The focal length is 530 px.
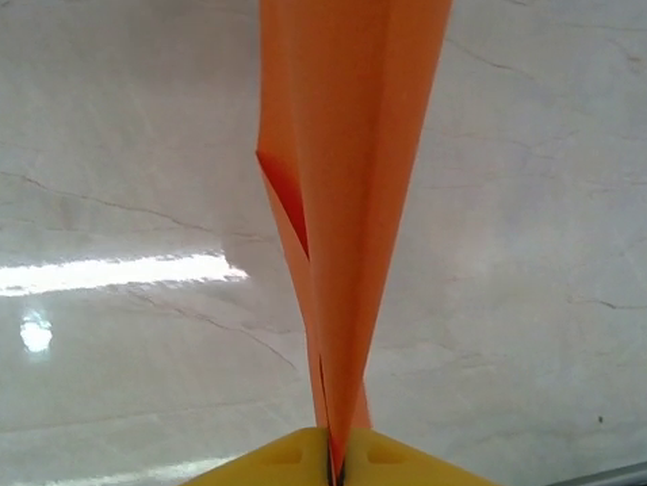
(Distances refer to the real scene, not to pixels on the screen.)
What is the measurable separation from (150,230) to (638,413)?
0.283 metres

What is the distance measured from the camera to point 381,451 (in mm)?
79

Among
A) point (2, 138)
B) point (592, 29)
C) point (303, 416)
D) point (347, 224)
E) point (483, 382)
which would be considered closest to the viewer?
point (347, 224)

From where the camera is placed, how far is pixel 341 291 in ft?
0.226

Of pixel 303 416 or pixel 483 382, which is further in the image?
pixel 483 382

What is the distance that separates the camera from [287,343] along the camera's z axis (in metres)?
0.204

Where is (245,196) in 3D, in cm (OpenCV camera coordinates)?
(-2.6, -1.5, 17.6)

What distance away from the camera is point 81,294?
173 mm

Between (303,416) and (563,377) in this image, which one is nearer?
(303,416)

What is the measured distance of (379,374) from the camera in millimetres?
225

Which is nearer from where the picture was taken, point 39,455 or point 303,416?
point 39,455

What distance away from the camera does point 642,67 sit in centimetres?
20.2

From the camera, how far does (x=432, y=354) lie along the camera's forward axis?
22.9cm

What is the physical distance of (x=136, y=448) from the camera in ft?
0.667

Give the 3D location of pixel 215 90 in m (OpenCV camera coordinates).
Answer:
(-0.032, -0.046, 0.160)

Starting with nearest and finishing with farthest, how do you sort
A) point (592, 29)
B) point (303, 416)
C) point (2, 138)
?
1. point (2, 138)
2. point (592, 29)
3. point (303, 416)

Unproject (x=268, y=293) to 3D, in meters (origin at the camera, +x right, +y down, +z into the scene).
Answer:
(-0.020, 0.018, 0.193)

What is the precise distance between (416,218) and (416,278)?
2.6 cm

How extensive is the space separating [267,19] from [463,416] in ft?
0.640

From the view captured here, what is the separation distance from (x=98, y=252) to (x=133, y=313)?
2.5 cm

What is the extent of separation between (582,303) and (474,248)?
0.240ft

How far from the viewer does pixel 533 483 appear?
0.292 metres

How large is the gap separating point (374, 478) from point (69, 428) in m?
0.160
